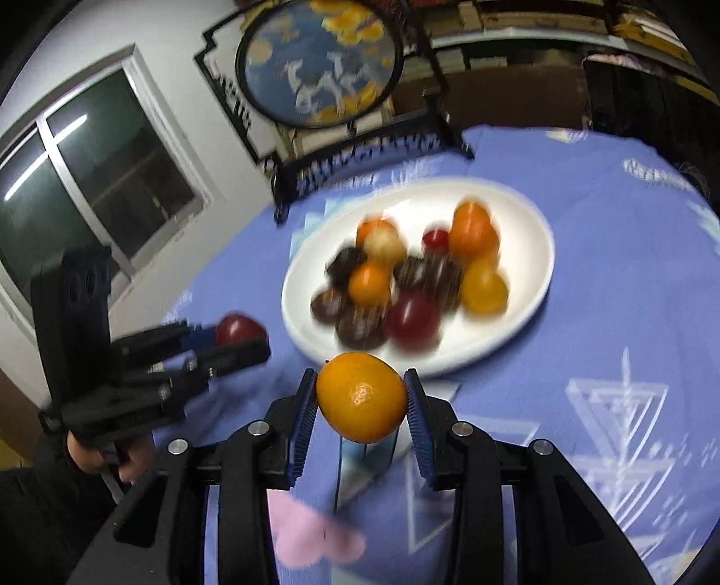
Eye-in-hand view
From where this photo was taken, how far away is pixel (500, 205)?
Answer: Looks like 25 centimeters.
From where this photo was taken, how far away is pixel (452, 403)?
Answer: Looks like 17 centimeters.
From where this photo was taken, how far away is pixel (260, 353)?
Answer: Looks like 16 centimeters.
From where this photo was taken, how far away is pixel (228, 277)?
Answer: Looks like 43 centimeters.
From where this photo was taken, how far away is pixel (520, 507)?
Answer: Looks like 5 centimeters.
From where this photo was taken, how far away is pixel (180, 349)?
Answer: Looks like 17 centimeters.
